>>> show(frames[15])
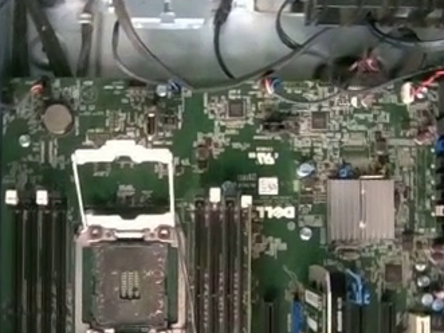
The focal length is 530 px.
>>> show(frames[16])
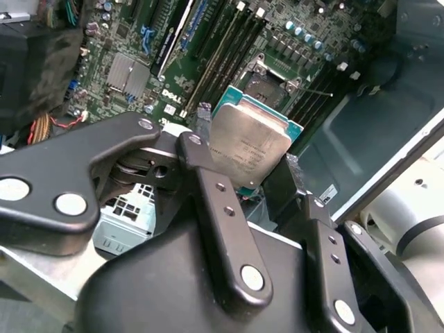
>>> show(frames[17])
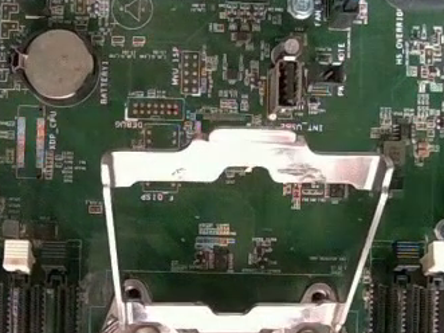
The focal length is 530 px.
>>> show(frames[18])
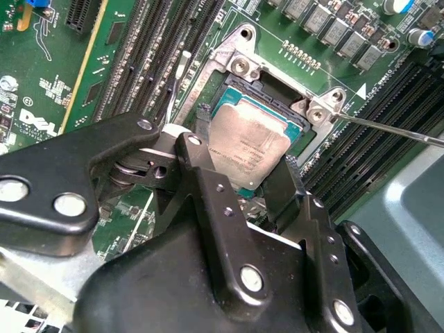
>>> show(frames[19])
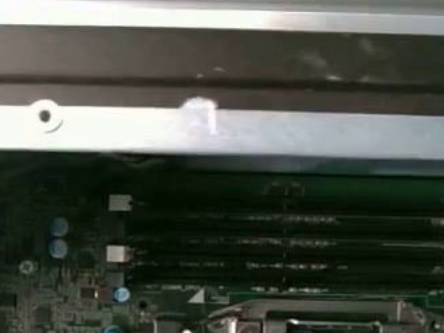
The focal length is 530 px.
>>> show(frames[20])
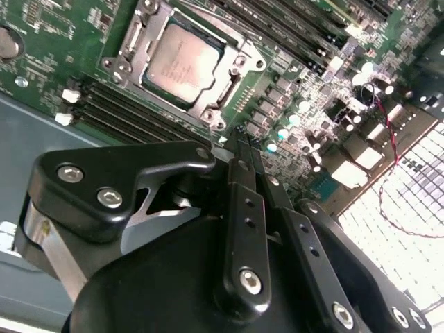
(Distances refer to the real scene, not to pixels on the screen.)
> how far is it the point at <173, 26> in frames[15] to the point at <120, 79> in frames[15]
0.083 m.
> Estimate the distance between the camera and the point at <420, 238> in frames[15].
0.374 m.
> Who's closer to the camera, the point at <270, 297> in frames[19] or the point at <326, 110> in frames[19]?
The point at <326, 110> in frames[19].
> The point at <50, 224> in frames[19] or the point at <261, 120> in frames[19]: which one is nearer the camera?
The point at <261, 120> in frames[19].
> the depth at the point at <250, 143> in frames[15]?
0.374 m.
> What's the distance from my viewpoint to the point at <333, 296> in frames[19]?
0.227 m.
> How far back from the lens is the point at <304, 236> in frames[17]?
0.160 m.
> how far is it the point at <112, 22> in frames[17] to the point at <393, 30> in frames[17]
0.085 m.
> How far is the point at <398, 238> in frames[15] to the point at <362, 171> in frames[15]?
0.053 m.
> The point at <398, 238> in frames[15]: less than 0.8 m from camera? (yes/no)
Yes.
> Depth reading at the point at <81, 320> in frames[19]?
0.220 m.
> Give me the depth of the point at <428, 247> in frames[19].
0.228 m.
